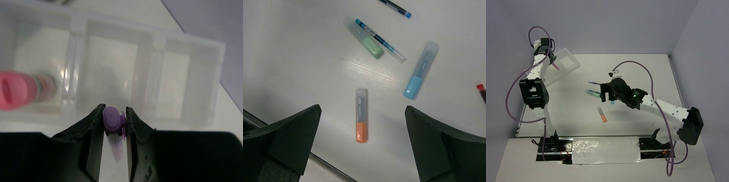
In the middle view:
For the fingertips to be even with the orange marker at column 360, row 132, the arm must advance 2.1 inches.
